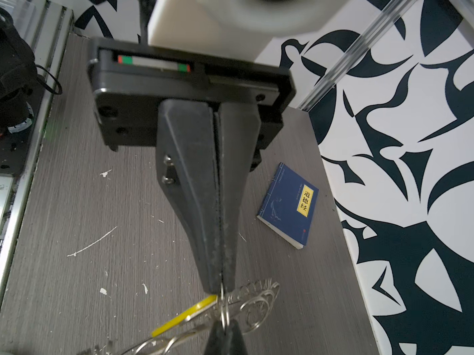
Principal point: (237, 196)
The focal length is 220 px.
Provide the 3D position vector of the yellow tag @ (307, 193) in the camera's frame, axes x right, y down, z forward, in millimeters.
(220, -24, 602)
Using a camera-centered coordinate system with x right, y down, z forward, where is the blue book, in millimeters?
(144, 25, 544)
